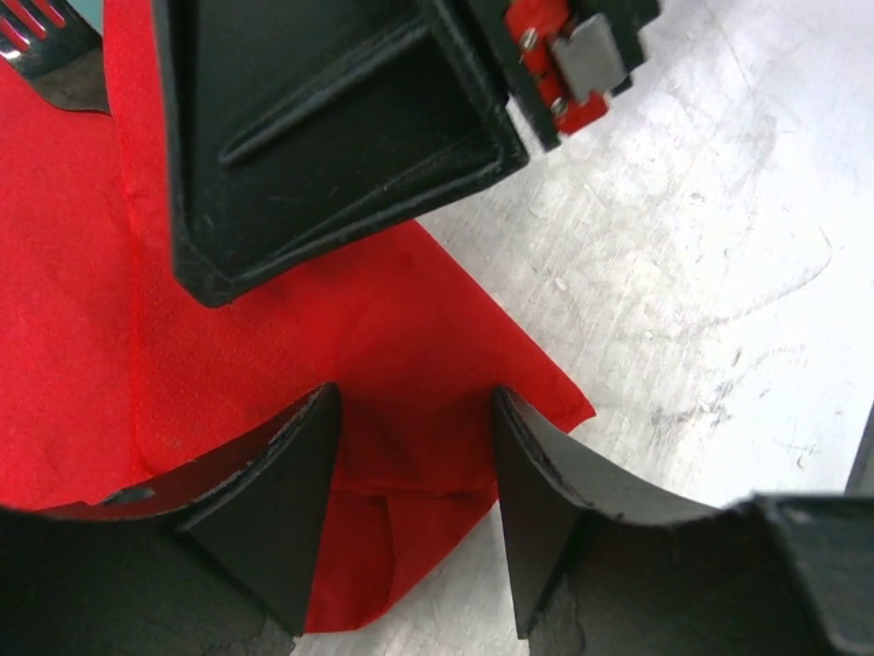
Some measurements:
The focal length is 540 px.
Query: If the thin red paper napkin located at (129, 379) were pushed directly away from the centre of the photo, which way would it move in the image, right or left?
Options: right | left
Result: left
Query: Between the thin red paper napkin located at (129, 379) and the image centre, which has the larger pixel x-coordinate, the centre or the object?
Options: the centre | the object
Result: the centre
